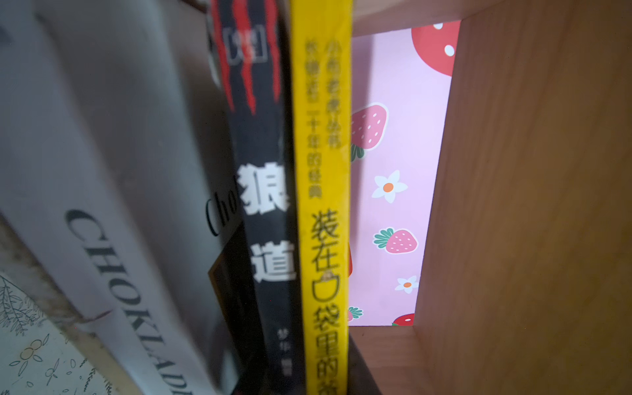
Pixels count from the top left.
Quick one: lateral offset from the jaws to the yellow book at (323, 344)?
0.5 cm to the right
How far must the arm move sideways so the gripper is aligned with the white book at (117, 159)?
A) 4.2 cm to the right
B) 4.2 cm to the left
B
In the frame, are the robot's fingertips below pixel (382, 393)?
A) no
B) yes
A
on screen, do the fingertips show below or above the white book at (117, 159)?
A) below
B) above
A
